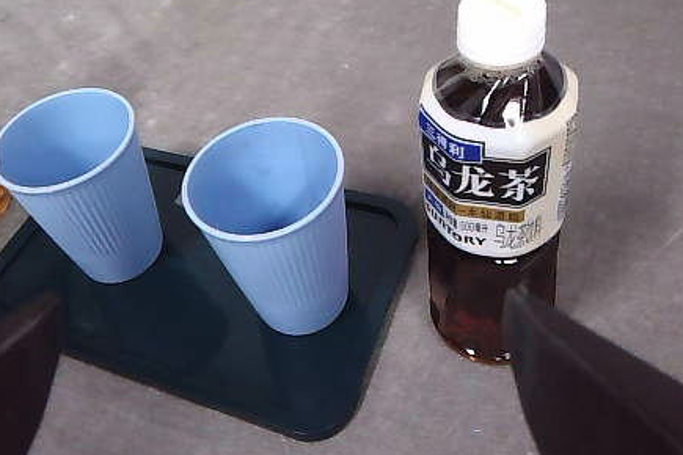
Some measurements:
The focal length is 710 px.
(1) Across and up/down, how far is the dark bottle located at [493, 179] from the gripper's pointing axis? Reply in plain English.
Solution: Go 0.081m right and 0.039m down.
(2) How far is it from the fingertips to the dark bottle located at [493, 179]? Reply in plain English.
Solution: Distance is 0.172m.
